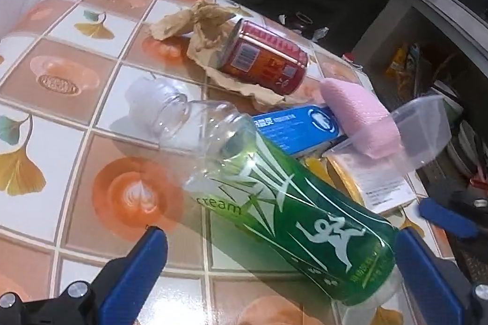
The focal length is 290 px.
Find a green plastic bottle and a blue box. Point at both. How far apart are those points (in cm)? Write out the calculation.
Green plastic bottle: at (239, 174), depth ≈ 16.8 cm
Blue box: at (299, 130), depth ≈ 26.6 cm
Offset across the image ≈ 5.4 cm
Depth offset = 26.6 - 16.8 = 9.8 cm
Distance = √(offset across the image² + depth offset²) = √(5.4² + 9.8²) = 11.2 cm
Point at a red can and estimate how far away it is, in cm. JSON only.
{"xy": [255, 54], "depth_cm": 29.0}
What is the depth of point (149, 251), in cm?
9.5
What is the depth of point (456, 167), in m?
0.846
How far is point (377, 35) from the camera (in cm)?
105.8
